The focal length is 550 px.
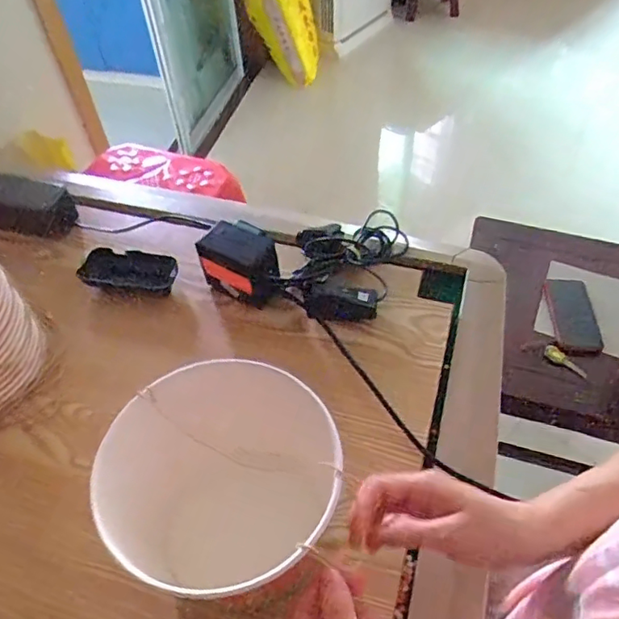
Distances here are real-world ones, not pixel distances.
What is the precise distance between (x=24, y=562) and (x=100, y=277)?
11.92 inches

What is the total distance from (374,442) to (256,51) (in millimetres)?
2266

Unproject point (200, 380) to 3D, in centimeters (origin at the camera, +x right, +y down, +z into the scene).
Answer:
(-8.0, 5.3, 40.6)

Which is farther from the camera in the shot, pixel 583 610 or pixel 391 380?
pixel 391 380

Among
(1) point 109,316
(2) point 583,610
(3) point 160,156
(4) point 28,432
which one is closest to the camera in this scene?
(2) point 583,610

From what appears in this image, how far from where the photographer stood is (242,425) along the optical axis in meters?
0.41

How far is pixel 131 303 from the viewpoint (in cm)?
63.1

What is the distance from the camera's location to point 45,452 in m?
0.54

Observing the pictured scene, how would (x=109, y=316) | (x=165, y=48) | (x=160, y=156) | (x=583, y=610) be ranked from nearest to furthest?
1. (x=583, y=610)
2. (x=109, y=316)
3. (x=160, y=156)
4. (x=165, y=48)

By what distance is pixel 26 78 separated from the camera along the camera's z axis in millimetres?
1303

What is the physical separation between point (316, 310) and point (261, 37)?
6.879ft

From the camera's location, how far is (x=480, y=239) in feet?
3.67

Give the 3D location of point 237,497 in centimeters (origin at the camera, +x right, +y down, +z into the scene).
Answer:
(-5.1, 13.5, 39.1)

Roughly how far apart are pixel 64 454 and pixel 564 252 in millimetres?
972

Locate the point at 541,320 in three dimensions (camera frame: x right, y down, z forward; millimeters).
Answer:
(424, 22, 997)

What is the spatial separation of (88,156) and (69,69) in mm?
209

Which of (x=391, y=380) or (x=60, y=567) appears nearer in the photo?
(x=60, y=567)

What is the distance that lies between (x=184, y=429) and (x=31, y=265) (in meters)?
0.39

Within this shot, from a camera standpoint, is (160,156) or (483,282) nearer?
(483,282)

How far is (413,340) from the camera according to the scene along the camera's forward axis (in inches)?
23.04

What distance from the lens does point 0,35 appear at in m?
1.23

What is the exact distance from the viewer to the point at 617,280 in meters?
1.06

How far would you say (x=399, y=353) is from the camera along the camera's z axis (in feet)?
1.89
